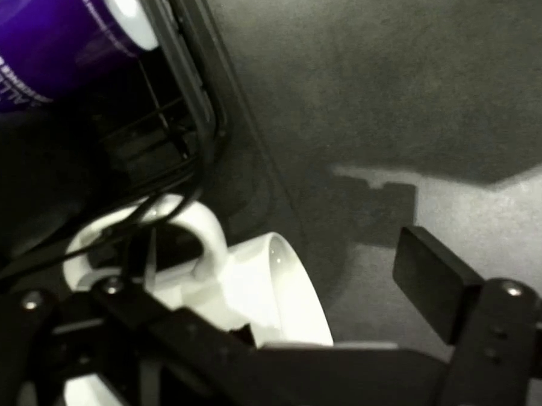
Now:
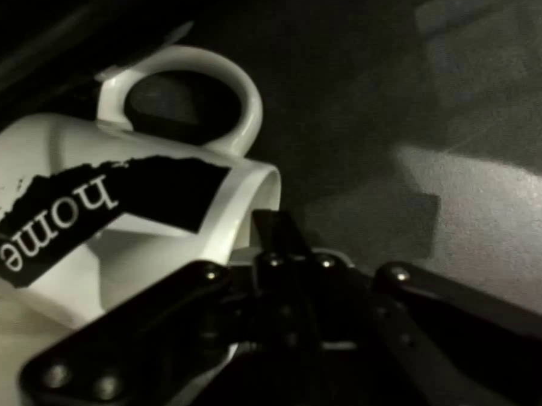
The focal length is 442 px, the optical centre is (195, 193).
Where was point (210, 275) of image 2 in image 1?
on the gripper
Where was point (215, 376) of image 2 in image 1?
on the gripper
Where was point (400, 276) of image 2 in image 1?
on the gripper
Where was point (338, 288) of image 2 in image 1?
on the gripper
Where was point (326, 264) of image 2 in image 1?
on the gripper
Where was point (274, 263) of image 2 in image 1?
on the gripper
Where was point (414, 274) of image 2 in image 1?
on the gripper
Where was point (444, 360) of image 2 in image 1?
on the gripper
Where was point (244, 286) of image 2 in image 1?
on the gripper
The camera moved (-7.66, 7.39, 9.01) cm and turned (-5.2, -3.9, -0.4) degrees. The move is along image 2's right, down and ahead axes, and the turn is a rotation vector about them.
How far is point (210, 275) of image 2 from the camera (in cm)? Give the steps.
Match in image 1: it moves with the camera, so can't triangulate
Depth by eye ≈ 11.6 cm
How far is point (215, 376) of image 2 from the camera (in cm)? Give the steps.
Match in image 1: it moves with the camera, so can't triangulate
Depth by eye ≈ 8.7 cm
